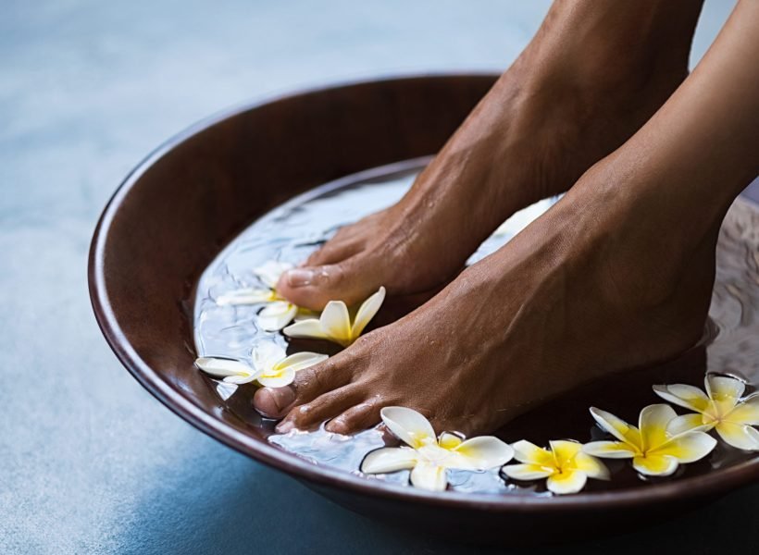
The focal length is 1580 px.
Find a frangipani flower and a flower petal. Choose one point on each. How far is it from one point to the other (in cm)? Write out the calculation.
Frangipani flower: pixel (431, 451), depth ≈ 70.1 cm
Flower petal: pixel (482, 453), depth ≈ 70.0 cm
Offset in the image plane ≈ 2.3 cm
Depth offset = 70.1 − 70.0 = 0.1 cm
Distance = √(offset in the image plane² + depth offset²) = √(2.3² + 0.1²) = 2.3 cm
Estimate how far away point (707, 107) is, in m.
0.700
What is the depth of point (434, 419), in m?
0.725
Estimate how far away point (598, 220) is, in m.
0.730
